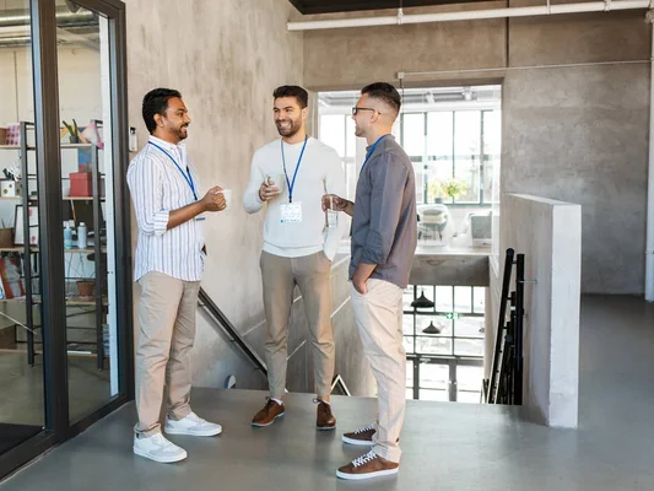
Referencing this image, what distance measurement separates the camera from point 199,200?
3.00m

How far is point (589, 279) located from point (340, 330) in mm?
3639

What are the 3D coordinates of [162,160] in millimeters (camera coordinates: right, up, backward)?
(-737, 382, -2937)

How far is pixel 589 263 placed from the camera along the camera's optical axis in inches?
313

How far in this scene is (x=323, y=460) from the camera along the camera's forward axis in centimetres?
300

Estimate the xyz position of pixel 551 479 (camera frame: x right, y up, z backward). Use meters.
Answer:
(0.96, -1.00, -2.84)

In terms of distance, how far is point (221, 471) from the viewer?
2.88 meters

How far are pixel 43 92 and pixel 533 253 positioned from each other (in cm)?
292

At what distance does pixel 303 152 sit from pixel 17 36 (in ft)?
4.76

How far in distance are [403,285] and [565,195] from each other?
5.93 metres

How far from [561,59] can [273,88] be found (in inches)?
137

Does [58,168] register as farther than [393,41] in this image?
No

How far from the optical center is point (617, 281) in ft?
26.0

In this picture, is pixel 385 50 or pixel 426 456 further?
pixel 385 50

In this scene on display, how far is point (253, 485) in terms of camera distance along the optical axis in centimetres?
275

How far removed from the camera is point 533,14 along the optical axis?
7379 mm

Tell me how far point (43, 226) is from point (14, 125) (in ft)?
1.60

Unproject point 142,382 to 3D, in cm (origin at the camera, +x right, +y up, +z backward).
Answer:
(-83, -62, -296)

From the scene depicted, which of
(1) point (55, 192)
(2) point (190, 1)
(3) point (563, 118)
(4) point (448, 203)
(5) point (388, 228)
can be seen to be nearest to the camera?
(5) point (388, 228)

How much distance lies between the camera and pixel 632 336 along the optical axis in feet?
18.3

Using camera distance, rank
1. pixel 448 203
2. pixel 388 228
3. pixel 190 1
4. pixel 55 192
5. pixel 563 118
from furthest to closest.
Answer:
pixel 448 203 > pixel 563 118 > pixel 190 1 > pixel 55 192 > pixel 388 228

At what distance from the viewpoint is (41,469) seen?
2892mm

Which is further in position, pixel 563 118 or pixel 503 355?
pixel 563 118
